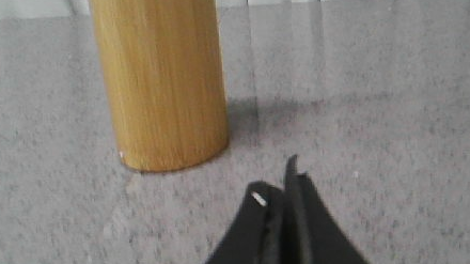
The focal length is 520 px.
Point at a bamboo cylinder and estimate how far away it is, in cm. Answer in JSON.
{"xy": [154, 18], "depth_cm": 31.8}
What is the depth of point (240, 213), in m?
0.097
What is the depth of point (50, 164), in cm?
38.0
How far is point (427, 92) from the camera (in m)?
0.441
